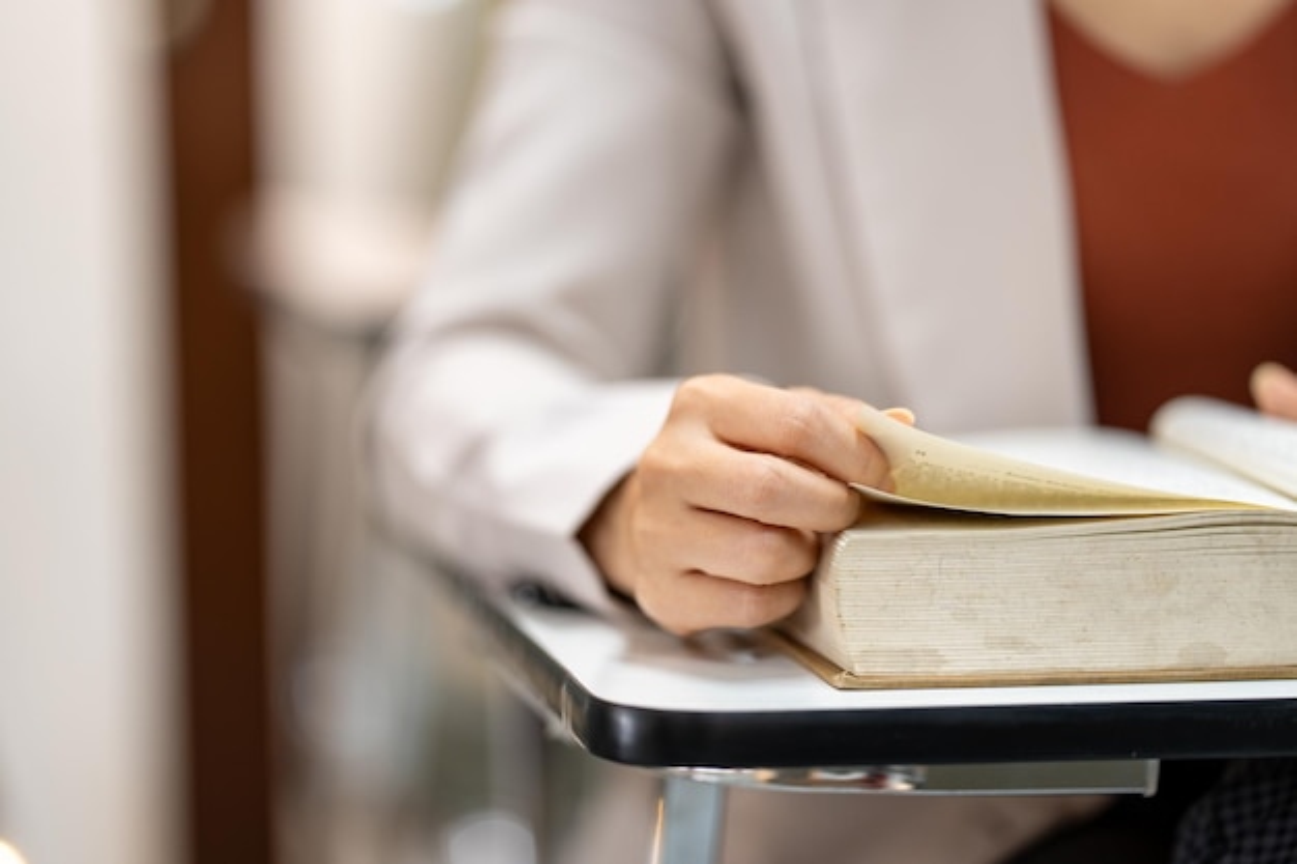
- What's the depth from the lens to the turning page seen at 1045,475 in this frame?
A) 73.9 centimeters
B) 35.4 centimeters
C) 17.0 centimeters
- A) 73.9 centimeters
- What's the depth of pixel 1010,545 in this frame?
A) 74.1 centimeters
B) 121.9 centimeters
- A) 74.1 centimeters
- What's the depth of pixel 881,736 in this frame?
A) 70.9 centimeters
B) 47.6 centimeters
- A) 70.9 centimeters
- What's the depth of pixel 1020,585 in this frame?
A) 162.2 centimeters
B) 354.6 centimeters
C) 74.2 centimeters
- C) 74.2 centimeters
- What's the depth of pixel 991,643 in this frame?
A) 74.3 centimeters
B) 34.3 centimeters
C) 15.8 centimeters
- A) 74.3 centimeters
